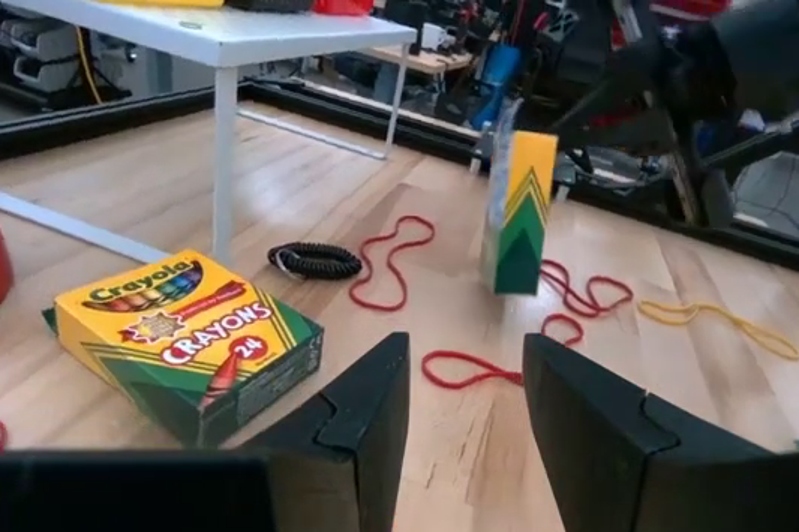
How far to go forward till I'm level with the black coil at (317, 261) (cm)? Answer in JSON.
Answer:
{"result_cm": 20.7}
For the black coil at (317, 261), what's the left/right correction for the gripper (cm)? Answer in JSON. Use signs: + is right.
Answer:
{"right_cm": -8.2}
How much do the fingers need to go left or right to get in line with the mid-table crayon box at (186, 337) (cm)? Answer in JSON. Positive means right.
Answer:
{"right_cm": -11.3}
tcp to the mid-table crayon box at (186, 337) along the approach axis, how far
Give it in cm. Answer in JSON.
Answer:
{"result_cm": 8.9}
